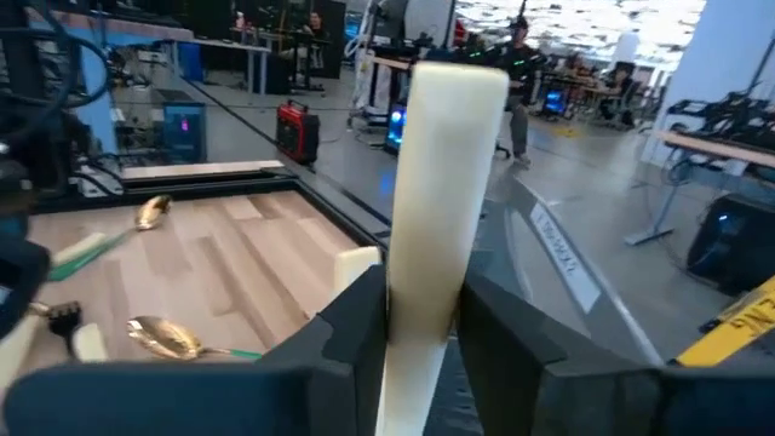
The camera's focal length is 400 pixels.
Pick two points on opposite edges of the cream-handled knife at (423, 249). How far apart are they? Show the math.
Real span: about 1.8 cm
Opposite edges: (390, 244), (468, 257)
Apparent span = sqrt((468 - 390)^2 + (257 - 244)^2) = 79 px
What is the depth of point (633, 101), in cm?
485.2
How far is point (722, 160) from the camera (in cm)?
237.2
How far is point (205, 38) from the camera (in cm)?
452.3
